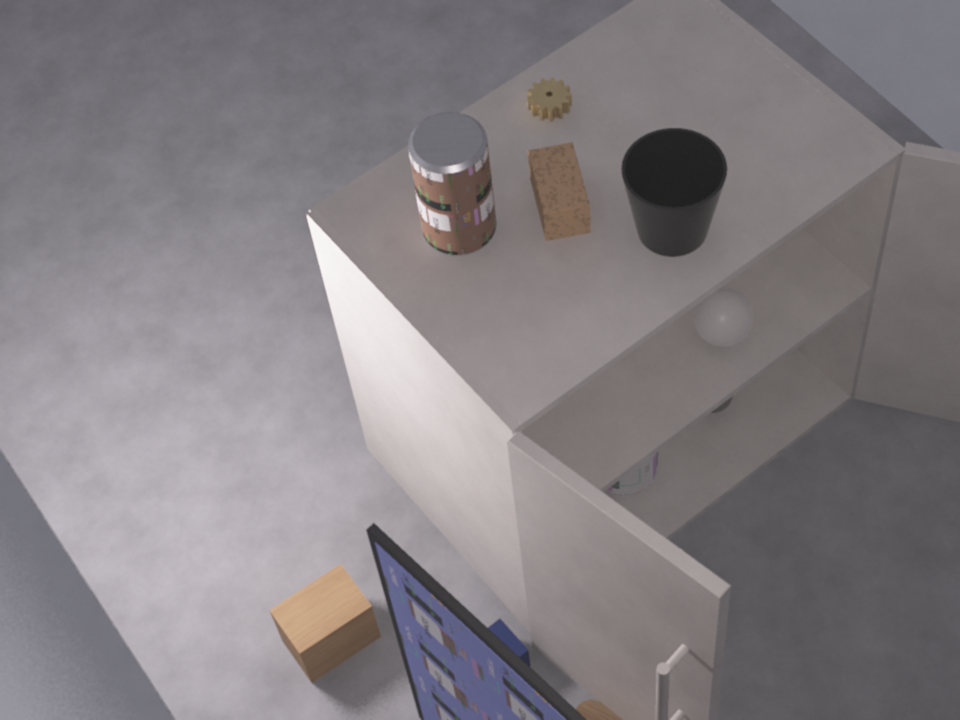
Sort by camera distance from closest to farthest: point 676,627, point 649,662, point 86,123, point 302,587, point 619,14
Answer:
point 676,627 < point 649,662 < point 619,14 < point 302,587 < point 86,123

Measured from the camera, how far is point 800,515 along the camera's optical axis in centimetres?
183.3

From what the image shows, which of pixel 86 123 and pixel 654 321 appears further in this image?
pixel 86 123

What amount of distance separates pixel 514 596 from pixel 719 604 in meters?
0.436

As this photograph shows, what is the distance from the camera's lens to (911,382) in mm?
1842

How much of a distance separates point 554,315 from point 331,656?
0.484 m

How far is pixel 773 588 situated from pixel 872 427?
0.225m

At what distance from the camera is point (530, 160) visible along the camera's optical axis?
1.527m

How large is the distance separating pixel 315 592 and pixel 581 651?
0.278 meters

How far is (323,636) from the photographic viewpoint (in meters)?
1.716

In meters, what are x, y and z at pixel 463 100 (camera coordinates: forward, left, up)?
(2.183, 0.021, 0.326)

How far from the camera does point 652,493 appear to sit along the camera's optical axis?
185.0cm

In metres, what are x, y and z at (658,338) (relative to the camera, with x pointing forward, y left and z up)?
(1.709, -0.176, 0.021)

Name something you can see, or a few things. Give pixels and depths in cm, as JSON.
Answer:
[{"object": "cup", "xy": [673, 182], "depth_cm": 152.0}, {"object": "block", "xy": [326, 623], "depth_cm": 172.4}]

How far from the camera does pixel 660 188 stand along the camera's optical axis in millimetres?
1523

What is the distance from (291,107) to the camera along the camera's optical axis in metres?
2.198

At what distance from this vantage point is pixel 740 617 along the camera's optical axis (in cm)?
177.5

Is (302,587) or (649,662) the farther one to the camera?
(302,587)
